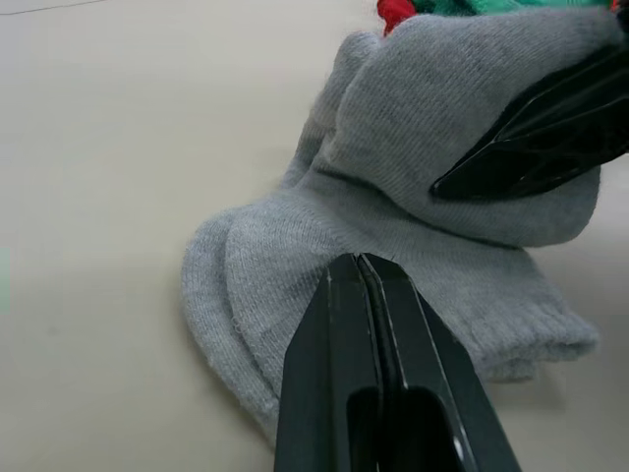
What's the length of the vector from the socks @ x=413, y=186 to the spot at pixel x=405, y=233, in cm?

1.6 cm

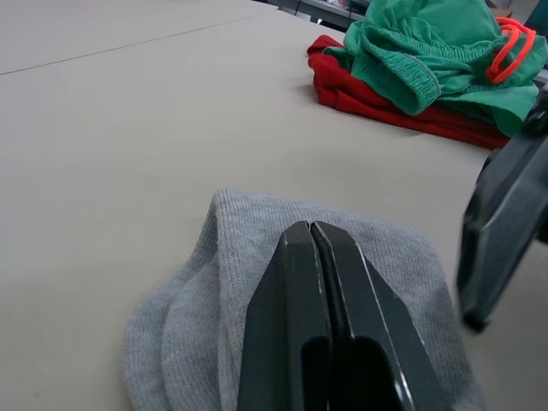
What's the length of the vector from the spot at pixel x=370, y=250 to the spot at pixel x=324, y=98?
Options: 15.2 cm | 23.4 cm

23.4 cm

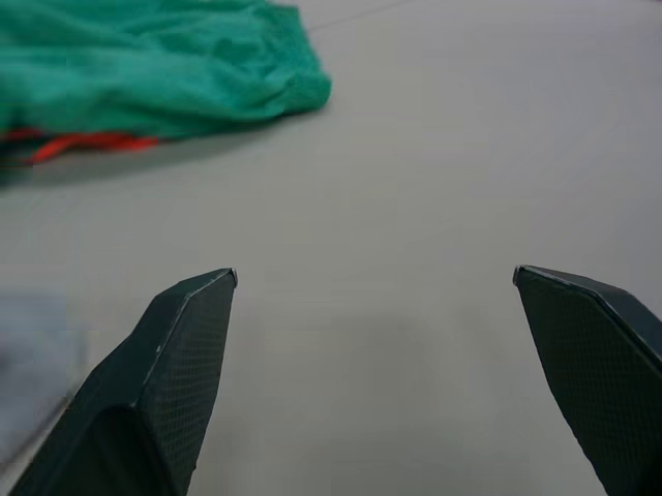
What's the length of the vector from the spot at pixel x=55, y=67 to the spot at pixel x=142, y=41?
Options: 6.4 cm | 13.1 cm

6.4 cm

